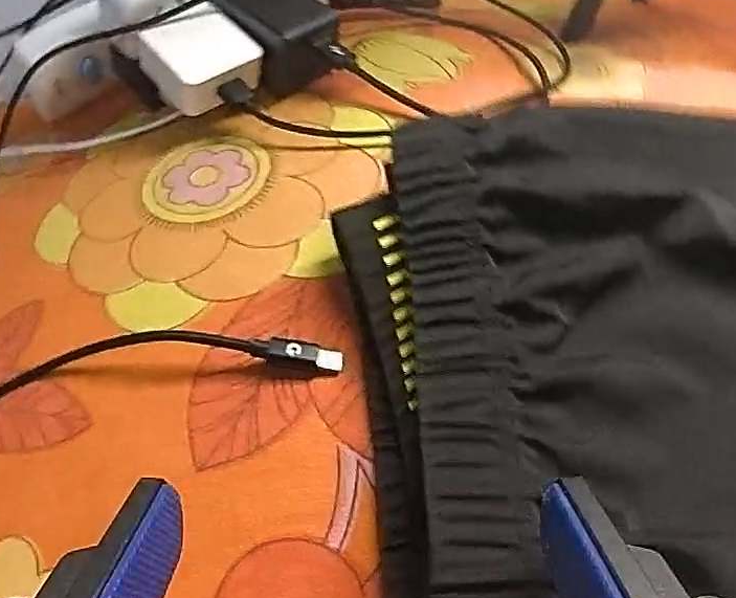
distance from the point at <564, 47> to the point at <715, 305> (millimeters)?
Around 198 mm.
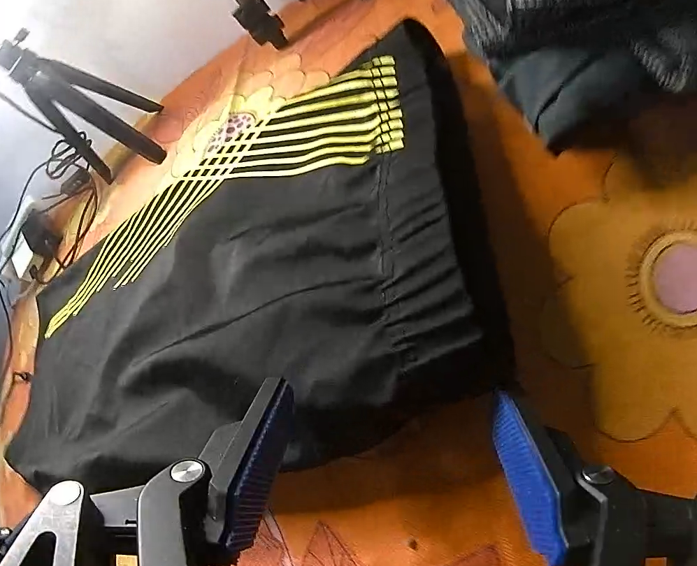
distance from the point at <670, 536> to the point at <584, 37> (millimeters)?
Around 143 mm.
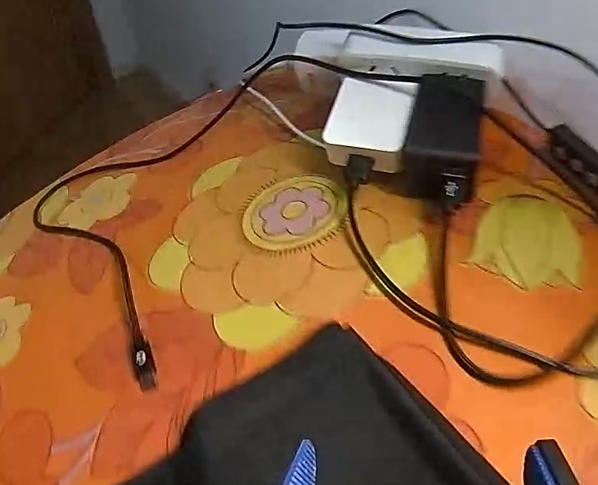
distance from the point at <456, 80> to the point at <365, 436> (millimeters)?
Around 197 mm.
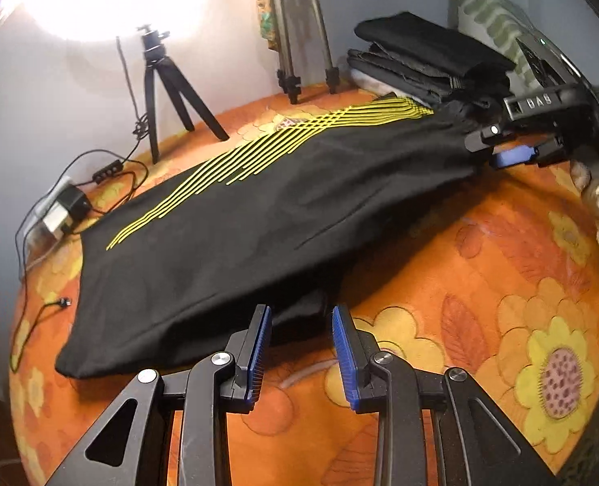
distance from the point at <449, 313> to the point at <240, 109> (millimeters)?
Around 442 mm.
